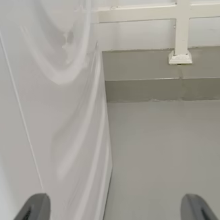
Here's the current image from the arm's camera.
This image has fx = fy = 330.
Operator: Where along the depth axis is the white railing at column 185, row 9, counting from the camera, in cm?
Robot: About 111.7 cm.
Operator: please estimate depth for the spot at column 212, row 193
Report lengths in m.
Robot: About 0.702 m.
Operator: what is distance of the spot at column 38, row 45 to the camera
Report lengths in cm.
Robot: About 31.1 cm.
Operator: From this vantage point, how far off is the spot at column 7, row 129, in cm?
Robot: About 24.0 cm.
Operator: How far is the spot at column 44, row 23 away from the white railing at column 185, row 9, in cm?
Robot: About 87.2 cm.
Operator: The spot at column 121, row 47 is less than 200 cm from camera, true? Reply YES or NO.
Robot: YES.
